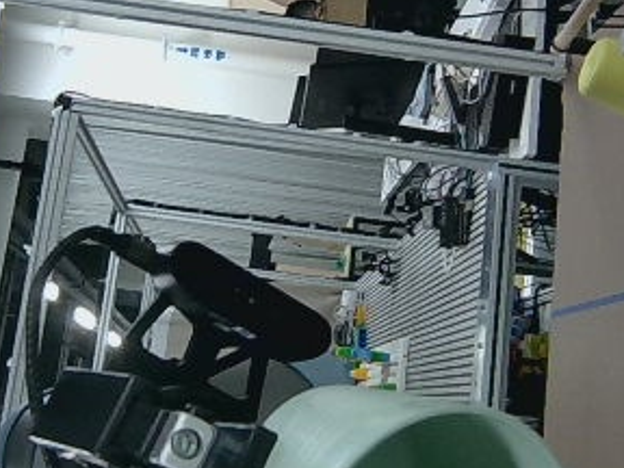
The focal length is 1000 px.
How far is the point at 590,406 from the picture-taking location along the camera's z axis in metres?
1.292

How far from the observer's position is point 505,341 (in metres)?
2.091

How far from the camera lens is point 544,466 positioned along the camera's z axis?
0.902 feet

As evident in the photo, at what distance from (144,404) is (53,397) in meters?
0.047

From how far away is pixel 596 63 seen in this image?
897 millimetres

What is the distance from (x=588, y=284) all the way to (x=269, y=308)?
0.983 metres

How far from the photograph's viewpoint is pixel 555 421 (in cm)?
142.2

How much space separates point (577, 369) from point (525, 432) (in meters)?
1.127

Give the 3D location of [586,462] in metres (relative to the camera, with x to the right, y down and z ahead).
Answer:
(0.347, 0.289, 1.289)

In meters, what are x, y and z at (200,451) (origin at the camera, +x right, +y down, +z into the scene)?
(-0.033, 0.063, 0.293)

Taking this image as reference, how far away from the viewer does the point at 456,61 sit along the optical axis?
154.1 cm

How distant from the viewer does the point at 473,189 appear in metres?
2.257

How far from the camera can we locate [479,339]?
2.094 m

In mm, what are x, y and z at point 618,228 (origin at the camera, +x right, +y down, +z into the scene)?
(383, -7, 1263)

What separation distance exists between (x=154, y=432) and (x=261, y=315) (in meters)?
0.145

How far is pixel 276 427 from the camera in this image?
11.94 inches
